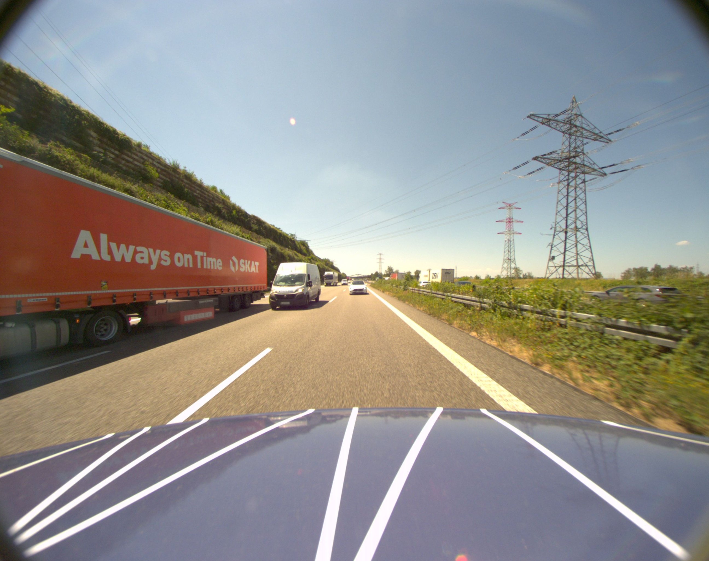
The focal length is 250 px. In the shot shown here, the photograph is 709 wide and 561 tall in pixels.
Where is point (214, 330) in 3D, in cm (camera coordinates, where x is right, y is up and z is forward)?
(-499, -165, 877)

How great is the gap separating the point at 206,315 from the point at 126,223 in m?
6.88

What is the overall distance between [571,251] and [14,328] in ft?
237

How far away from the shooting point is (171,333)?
840 cm

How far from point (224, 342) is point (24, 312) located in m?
3.63

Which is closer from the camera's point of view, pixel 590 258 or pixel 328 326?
pixel 328 326

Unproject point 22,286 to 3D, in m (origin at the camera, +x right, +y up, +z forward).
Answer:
(-6.36, -0.05, 4.75)

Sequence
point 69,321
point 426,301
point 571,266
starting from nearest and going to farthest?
point 69,321
point 426,301
point 571,266

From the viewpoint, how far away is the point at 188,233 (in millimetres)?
9505

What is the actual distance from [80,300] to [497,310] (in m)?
10.9

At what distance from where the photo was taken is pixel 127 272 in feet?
22.7

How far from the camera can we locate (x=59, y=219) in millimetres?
5349

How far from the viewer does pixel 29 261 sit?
4861 mm

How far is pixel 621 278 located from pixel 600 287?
1933 mm

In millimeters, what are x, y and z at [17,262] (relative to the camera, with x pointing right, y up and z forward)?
(-6363, 397, 4682)

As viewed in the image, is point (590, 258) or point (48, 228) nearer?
point (48, 228)

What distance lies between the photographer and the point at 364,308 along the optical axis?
46.8 ft

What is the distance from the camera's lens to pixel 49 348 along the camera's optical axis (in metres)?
5.17

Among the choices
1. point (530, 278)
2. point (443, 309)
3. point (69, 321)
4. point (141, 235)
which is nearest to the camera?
point (69, 321)

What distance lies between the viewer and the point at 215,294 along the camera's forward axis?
11.2 m

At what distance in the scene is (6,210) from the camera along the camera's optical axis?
4532 mm

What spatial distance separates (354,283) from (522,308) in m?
21.3

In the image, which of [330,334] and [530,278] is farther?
[530,278]
